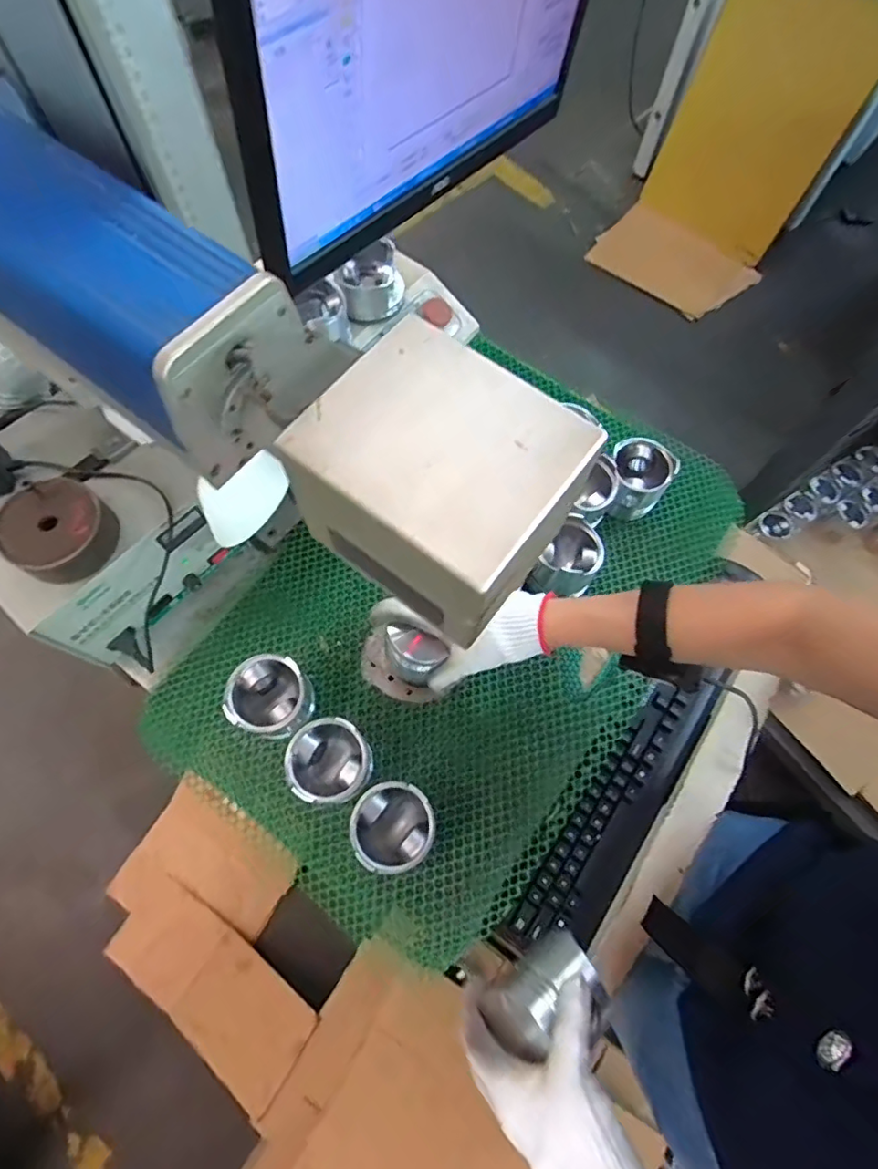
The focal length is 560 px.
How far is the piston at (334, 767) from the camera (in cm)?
54.9
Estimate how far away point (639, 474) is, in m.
0.651
